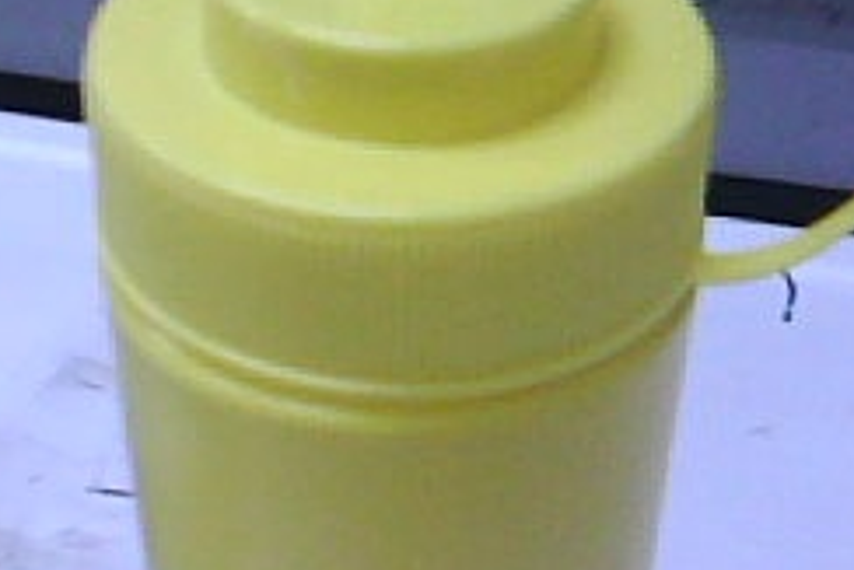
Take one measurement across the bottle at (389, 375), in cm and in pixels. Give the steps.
Physical size ≈ 5.7 cm
Endpoints: (128, 403), (685, 344)
Apparent size = sqrt((685 - 128)^2 + (403 - 344)^2) = 560 px
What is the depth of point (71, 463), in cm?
36.4
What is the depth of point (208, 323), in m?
0.160
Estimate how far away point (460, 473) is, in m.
0.167
